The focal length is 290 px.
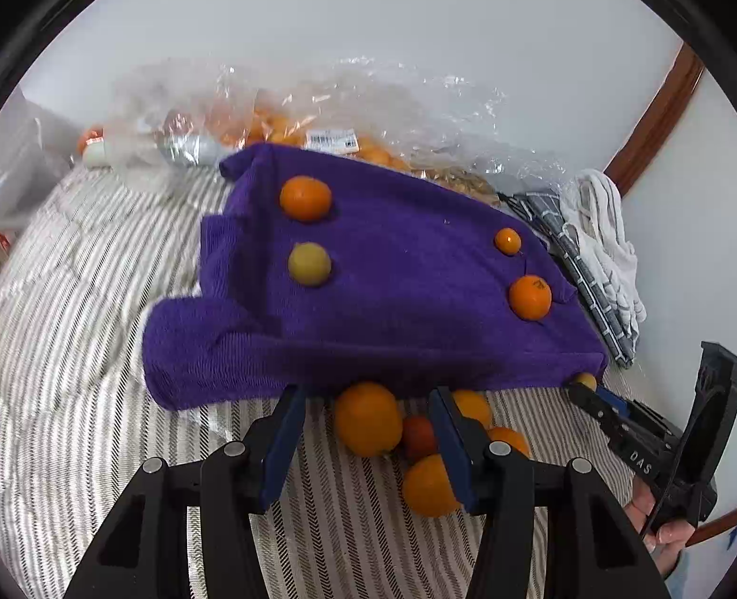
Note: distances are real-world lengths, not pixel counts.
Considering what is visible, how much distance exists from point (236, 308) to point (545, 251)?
1.125 ft

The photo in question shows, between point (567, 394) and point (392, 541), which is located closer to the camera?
point (392, 541)

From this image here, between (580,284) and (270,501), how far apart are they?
44.6 centimetres

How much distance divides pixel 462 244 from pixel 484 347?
0.125 m

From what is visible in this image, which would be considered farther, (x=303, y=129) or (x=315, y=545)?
(x=303, y=129)

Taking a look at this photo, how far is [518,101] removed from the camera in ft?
1.147

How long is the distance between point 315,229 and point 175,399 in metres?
0.156

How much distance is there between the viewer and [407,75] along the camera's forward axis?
0.291m

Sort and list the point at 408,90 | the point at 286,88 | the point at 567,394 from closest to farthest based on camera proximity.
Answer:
the point at 567,394
the point at 286,88
the point at 408,90

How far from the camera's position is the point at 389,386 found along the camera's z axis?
0.142 m

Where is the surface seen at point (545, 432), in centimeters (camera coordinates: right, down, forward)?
(13.9, 10.1, 17.9)

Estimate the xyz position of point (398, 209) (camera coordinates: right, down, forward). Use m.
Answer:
(0.029, -0.090, 0.281)

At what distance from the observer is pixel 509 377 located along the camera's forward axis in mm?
174

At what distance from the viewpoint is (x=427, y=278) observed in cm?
23.0

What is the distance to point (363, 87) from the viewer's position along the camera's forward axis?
0.969 ft

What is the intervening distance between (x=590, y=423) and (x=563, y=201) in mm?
389

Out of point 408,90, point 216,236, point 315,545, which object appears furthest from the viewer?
point 408,90

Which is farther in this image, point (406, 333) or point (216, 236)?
point (406, 333)

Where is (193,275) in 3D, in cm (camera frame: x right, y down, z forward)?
(-11.0, -1.6, 16.0)

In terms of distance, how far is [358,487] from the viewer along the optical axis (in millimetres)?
119

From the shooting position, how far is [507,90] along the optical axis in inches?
13.13

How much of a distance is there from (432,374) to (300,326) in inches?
3.03

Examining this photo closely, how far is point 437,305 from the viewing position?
215 millimetres
